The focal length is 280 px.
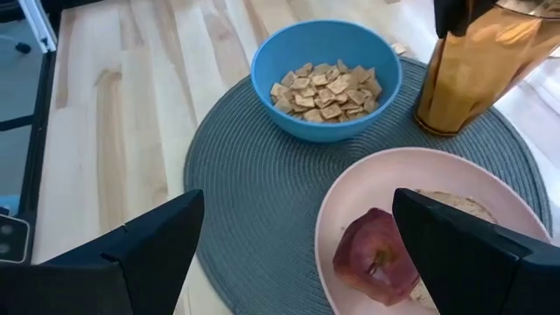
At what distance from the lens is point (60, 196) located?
313 mm

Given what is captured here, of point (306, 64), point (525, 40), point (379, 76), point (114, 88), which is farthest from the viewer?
point (114, 88)

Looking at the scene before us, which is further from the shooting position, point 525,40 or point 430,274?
point 525,40

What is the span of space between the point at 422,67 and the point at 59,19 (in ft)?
1.907

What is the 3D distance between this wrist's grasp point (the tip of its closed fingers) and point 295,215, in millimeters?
181

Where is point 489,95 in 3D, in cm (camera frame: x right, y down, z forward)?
(18.9, -5.5, 25.4)

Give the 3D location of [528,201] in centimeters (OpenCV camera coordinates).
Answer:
(24.5, 4.4, 27.7)

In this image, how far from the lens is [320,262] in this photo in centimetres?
23.7

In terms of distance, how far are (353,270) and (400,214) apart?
0.105 m

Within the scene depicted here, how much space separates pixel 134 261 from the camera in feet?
0.209

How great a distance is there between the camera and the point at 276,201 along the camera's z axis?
29.4 centimetres

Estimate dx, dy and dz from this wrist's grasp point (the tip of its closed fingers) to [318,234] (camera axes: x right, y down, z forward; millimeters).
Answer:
(22, 49, 138)

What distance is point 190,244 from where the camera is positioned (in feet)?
0.306

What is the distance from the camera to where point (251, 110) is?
0.355 m

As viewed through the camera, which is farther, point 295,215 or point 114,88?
point 114,88

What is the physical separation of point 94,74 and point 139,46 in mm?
77

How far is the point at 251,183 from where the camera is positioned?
1.003 ft

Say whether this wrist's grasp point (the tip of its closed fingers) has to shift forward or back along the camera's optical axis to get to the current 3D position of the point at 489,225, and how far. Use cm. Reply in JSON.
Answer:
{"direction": "back", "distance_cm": 3.5}

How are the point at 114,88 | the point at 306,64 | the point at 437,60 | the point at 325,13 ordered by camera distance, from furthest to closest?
1. the point at 325,13
2. the point at 114,88
3. the point at 306,64
4. the point at 437,60

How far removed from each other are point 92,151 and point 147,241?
334 millimetres

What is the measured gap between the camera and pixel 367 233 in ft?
0.649

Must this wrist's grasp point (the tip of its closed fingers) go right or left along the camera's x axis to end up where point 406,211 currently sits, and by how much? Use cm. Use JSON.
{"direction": "right", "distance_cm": 3.3}

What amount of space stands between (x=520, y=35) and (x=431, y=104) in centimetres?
9.2

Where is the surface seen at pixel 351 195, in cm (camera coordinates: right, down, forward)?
(7.0, 3.8, 28.1)

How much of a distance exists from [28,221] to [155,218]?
0.323 m

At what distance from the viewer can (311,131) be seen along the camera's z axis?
0.264 m

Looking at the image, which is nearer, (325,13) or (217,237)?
(217,237)
